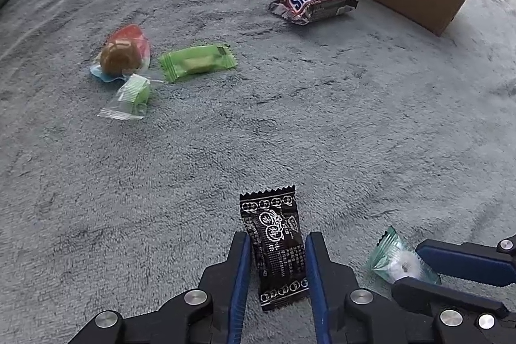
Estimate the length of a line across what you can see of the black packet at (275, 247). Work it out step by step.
Real size: about 4.9 cm
Endpoints: (265, 190), (285, 303)
Apparent size = sqrt((285 - 265)^2 + (303 - 190)^2) = 115 px
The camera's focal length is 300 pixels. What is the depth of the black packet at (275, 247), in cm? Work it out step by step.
Depth = focal length * real size / apparent size = 300 * 4.9 / 115 = 12.8 cm
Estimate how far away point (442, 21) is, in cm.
25.7
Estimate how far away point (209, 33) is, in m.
0.190
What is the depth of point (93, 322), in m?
0.061
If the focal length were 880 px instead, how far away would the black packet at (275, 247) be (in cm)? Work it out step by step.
Depth = focal length * real size / apparent size = 880 * 4.9 / 115 = 37.5 cm
